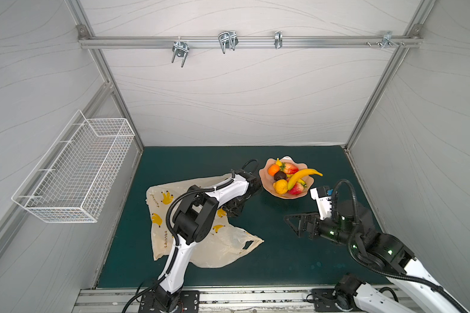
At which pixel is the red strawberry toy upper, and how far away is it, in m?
(289, 168), 1.042 m
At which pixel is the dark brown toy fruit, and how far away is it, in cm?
(280, 175), 105.5 cm
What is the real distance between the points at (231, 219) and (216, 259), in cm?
17.4
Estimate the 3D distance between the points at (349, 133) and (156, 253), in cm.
114.3
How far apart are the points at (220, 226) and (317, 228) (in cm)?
41.1
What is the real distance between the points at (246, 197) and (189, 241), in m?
0.283
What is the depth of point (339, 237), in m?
0.560
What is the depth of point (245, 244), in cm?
84.9
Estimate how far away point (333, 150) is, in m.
1.263
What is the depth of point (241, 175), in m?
0.736
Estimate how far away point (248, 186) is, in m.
0.730
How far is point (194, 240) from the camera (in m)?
0.560
